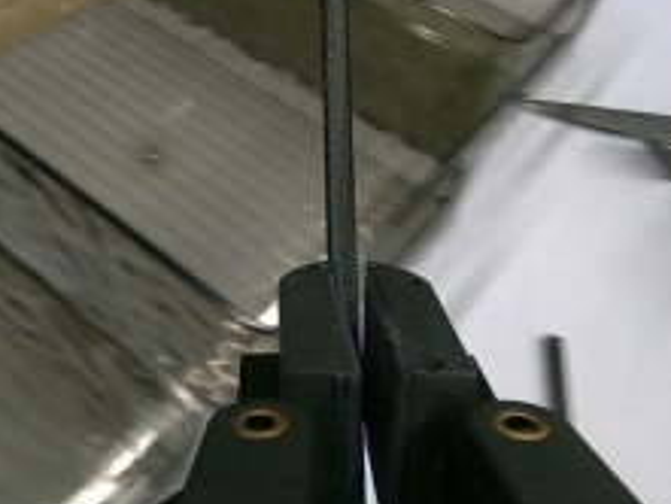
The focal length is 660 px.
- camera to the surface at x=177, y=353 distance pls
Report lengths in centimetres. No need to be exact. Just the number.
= 23
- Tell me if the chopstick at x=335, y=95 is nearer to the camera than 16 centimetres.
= Yes.
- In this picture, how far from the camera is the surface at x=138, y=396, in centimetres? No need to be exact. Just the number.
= 24
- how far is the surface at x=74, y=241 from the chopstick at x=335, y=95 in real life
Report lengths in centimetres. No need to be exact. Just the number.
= 14
